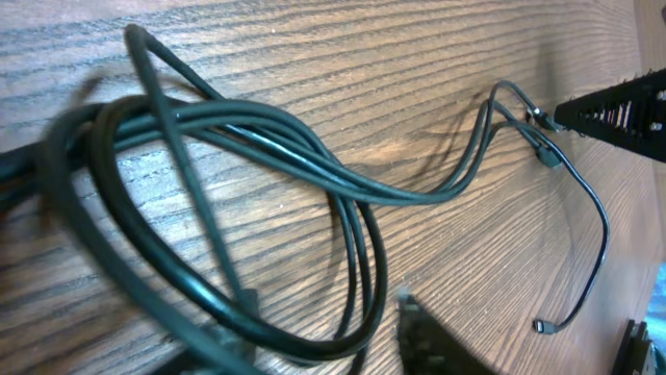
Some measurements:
Where along the depth axis is the point at (647, 299), counting from the camera? Tell me briefly. -> Estimated at 61.6 centimetres.
Where along the depth axis is the point at (469, 124), counting from the camera? Tell me briefly. -> Estimated at 23.4 centimetres.
Where along the depth axis is the point at (165, 170), counting from the camera? Tell me briefly. -> Estimated at 10.8 centimetres.
Where along the depth axis is the point at (549, 269), counting from the camera? Tell me briefly. -> Estimated at 31.8 centimetres.
Where along the depth axis is the point at (575, 353), counting from the camera? Tell me briefly. -> Estimated at 35.2 centimetres.
Where along the depth axis is the point at (372, 44), counting from the camera? Tell me briefly. -> Estimated at 17.4 centimetres.
